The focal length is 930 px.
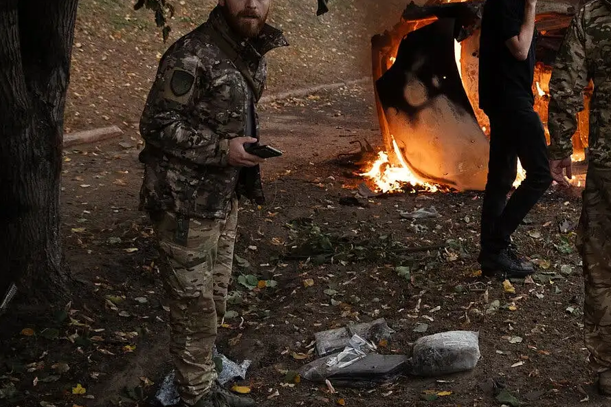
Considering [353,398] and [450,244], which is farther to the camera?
[450,244]

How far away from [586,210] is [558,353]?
1.03 m

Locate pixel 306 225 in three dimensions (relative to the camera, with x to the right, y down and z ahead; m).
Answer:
(0.01, 0.17, 7.49)

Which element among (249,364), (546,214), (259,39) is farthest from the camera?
(546,214)

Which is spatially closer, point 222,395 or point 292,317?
point 222,395

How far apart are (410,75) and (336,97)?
7.27m

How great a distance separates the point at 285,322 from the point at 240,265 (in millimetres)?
1032

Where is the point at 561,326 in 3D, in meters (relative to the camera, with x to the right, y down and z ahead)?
(1.50, 0.73, 5.30)

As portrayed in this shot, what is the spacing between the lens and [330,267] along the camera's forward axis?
6.45 metres

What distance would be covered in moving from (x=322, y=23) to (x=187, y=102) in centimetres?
1835

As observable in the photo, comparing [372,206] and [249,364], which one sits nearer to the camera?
[249,364]

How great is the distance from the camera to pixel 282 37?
4.34 metres

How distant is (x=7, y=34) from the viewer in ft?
17.1

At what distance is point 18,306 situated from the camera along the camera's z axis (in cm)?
545

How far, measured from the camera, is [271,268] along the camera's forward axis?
6.52 meters

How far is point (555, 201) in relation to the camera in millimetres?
8022

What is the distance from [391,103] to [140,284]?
330cm

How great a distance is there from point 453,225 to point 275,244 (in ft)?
4.76

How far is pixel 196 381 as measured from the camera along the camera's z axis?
4311 mm

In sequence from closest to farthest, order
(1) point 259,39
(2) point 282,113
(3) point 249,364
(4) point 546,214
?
(1) point 259,39, (3) point 249,364, (4) point 546,214, (2) point 282,113

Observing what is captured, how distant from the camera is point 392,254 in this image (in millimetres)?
6616

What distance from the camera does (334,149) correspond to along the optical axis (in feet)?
35.9

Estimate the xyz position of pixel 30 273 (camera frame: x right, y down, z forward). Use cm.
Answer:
(-151, 39, 552)
